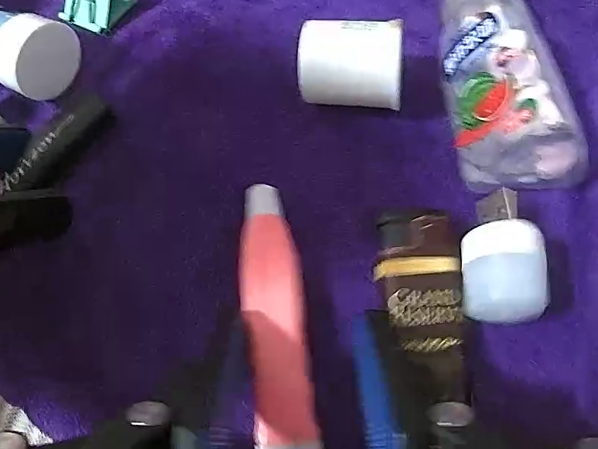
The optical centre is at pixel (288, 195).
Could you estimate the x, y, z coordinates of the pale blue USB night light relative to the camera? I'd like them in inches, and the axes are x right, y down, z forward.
(2.0, 0.7, 4.3)
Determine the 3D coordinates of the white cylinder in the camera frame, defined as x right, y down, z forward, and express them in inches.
(0.6, -1.7, 5.5)
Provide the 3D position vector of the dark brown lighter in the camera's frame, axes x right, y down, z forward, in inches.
(1.3, 1.0, 4.7)
